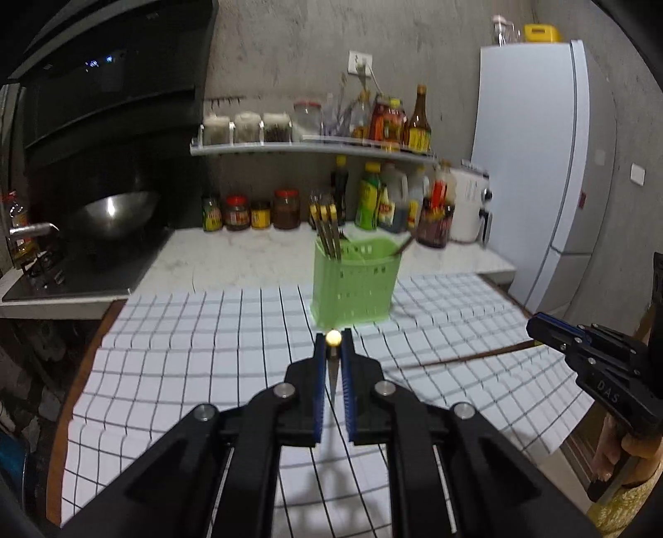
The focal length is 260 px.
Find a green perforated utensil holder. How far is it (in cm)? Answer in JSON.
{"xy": [353, 290], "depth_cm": 40.7}
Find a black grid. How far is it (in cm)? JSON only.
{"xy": [169, 350], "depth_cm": 33.6}
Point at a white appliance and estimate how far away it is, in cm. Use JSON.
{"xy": [544, 223], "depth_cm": 63.0}
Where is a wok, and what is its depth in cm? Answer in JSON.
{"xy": [116, 212], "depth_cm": 60.6}
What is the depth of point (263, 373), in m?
0.33
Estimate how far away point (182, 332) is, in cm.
37.3
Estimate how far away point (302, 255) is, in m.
0.68
